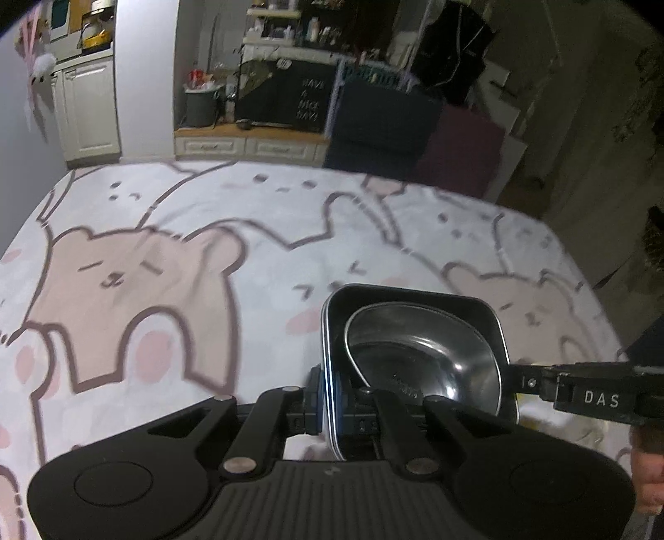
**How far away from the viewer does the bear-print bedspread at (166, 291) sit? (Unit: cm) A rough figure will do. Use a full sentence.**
The bear-print bedspread at (166, 291) appears at a camera distance of 34 cm.

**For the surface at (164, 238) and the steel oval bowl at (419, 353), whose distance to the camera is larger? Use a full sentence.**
Comparing the steel oval bowl at (419, 353) and the surface at (164, 238), the more distant object is the surface at (164, 238).

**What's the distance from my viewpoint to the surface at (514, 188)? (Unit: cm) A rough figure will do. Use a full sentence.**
The depth of the surface at (514, 188) is 240 cm.

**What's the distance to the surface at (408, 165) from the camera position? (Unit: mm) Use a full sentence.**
The camera sees the surface at (408, 165) at a depth of 1225 mm.

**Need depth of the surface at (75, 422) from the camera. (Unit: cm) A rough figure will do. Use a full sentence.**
The camera sees the surface at (75, 422) at a depth of 21 cm.

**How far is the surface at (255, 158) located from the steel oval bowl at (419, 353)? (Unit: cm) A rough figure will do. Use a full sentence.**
In the real scene, the surface at (255, 158) and the steel oval bowl at (419, 353) are separated by 221 cm, point to point.

